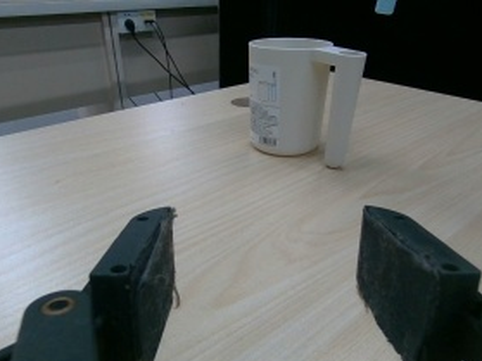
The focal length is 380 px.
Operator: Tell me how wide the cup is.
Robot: Approximately 9.5 cm.
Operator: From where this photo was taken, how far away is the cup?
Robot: It's 31.1 cm away.
